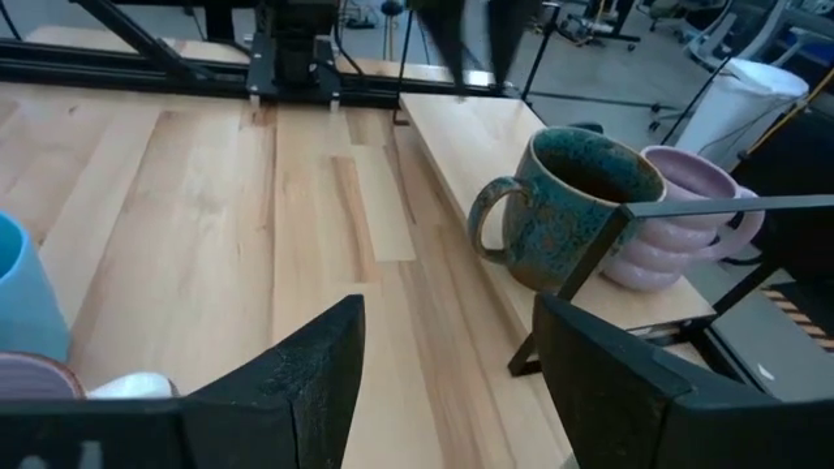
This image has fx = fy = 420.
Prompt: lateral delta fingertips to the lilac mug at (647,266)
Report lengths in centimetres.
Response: 19 cm to the right

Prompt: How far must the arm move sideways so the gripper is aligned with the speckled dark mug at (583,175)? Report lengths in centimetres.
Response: 13 cm to the right

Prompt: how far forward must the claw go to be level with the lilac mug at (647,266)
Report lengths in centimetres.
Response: 23 cm

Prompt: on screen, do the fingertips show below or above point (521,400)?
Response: above

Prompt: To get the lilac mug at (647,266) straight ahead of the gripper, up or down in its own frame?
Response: down

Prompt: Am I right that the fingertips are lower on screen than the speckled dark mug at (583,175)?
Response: yes

